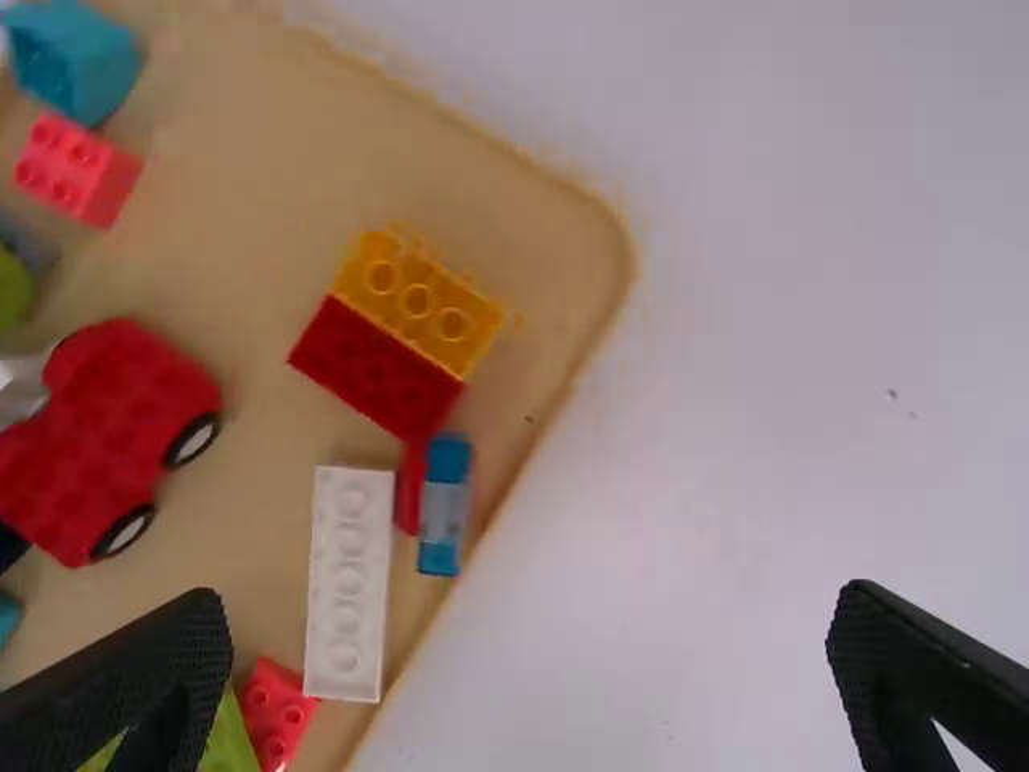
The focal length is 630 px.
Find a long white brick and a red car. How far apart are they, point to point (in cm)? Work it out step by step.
Long white brick: pixel (349, 583), depth ≈ 25.6 cm
Red car: pixel (114, 435), depth ≈ 24.7 cm
Difference across the image ≈ 11.0 cm
Depth difference = 25.6 − 24.7 = 0.9 cm
Total distance = √(difference across the image² + depth difference²) = √(11.0² + 0.9²) = 11.0 cm
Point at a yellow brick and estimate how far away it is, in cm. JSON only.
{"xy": [422, 301], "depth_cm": 24.5}
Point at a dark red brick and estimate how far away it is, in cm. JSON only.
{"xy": [377, 367], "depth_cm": 24.5}
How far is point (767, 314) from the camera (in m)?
0.261
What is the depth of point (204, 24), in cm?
26.2
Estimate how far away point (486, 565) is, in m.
0.269
